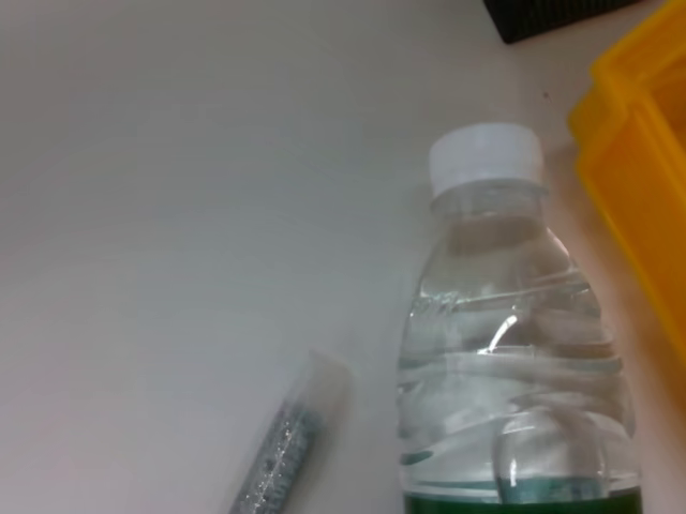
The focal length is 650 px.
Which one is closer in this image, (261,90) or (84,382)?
(84,382)

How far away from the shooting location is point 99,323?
200 millimetres

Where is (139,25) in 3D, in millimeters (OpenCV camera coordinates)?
(-72, -80, 225)

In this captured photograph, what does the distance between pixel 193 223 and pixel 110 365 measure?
50 millimetres

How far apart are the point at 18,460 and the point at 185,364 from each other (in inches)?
2.11

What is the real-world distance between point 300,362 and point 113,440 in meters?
0.059

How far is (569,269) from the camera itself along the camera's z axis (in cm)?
20.4

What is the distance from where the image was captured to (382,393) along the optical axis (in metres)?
0.200

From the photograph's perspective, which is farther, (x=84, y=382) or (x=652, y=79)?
(x=84, y=382)

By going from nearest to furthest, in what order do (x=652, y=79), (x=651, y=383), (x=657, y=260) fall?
(x=652, y=79) < (x=657, y=260) < (x=651, y=383)

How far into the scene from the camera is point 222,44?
22.5 cm

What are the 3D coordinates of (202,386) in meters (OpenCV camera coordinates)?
(-0.045, 0.039, 0.197)

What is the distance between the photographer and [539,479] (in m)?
0.145

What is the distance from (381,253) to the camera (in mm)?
211

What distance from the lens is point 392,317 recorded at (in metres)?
0.206

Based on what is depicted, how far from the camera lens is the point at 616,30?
23.3cm

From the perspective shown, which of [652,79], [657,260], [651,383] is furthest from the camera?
[651,383]

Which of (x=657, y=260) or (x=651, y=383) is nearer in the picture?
(x=657, y=260)

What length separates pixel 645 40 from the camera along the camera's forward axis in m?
0.152

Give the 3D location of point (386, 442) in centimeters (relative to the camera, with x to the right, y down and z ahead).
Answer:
(1.1, 5.6, 19.7)

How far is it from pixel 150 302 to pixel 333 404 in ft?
0.213

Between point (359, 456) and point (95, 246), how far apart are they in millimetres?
105
